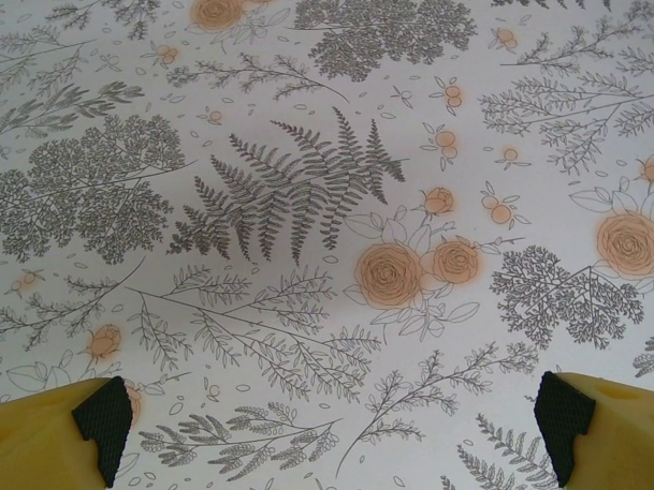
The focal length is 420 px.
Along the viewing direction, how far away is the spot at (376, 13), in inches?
Around 12.0 inches.
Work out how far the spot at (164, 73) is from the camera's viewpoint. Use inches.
About 11.8 inches from the camera.
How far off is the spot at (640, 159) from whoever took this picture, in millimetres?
Maybe 266 millimetres.
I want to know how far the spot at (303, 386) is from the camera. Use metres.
Somewhere near 0.238 metres.
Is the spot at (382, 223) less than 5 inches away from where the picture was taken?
No.
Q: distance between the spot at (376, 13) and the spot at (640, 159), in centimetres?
The distance is about 20.6 centimetres.
